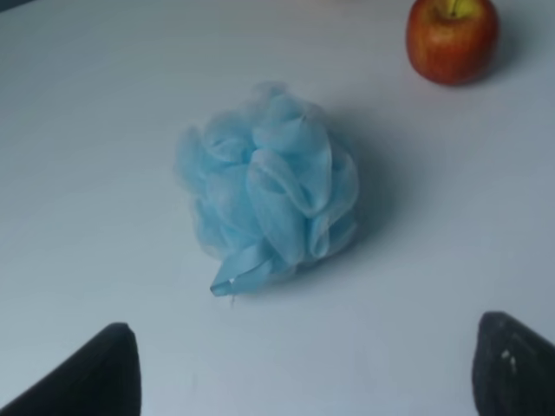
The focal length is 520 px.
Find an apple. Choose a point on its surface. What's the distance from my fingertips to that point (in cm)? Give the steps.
Where the fingertips would meet: at (296, 339), depth ≈ 12.4 cm
Apple: at (452, 34), depth ≈ 44.8 cm
Forward = object depth − fingertip depth = 44.8 − 12.4 = 32.4 cm
Right of the fingertips ≈ 14.0 cm
Down from the fingertips ≈ -18.0 cm
Straight-line distance = √(forward² + right² + down²) = √(32.4² + 14.0² + (-18.0)²) = 39.6 cm
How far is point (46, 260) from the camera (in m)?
0.444
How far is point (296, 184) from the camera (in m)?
0.350
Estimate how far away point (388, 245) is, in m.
0.433
